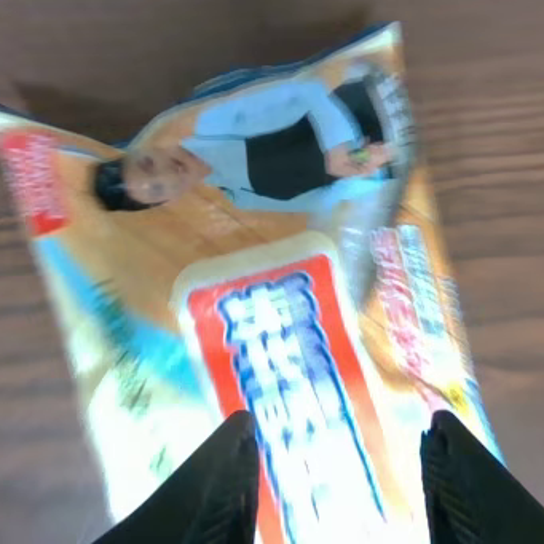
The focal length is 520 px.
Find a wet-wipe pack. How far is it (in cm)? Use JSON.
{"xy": [238, 249], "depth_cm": 13.9}
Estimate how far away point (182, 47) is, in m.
0.174
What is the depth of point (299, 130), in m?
0.140
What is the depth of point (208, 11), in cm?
17.6
